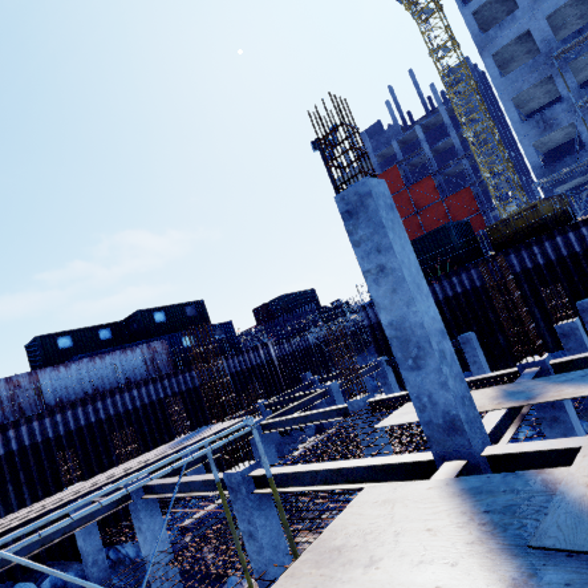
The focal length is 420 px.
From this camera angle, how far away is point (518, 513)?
4048 mm

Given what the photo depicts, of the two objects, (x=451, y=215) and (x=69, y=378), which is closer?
(x=69, y=378)

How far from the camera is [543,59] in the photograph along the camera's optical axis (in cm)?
3259

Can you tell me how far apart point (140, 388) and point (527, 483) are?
2191 centimetres

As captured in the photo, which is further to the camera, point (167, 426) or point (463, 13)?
point (463, 13)

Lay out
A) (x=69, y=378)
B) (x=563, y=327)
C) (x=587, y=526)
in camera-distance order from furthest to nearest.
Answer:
(x=69, y=378) > (x=563, y=327) > (x=587, y=526)

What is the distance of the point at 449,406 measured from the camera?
584cm

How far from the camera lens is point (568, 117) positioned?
32.1 meters

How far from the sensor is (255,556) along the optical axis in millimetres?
8855

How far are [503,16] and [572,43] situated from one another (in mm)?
10733

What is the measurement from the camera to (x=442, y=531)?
4.16 m

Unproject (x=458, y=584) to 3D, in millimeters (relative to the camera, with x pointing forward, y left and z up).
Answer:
(3328, -1268, -2255)

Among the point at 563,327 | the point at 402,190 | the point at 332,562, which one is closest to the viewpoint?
the point at 332,562

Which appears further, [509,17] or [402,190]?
[402,190]

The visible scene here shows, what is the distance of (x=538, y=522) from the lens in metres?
3.80

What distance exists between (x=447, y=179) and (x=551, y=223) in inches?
1893

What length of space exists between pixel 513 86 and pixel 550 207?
18444mm

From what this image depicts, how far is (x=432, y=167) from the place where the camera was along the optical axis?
62611 millimetres

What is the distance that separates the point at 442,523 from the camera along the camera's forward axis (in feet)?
14.1

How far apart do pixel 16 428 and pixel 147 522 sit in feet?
34.8

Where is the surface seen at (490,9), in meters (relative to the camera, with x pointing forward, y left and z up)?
(36.66, -16.53, 24.02)

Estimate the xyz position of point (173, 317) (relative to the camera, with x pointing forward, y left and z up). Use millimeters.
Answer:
(32092, 9283, -1833)

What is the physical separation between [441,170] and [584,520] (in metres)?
63.8
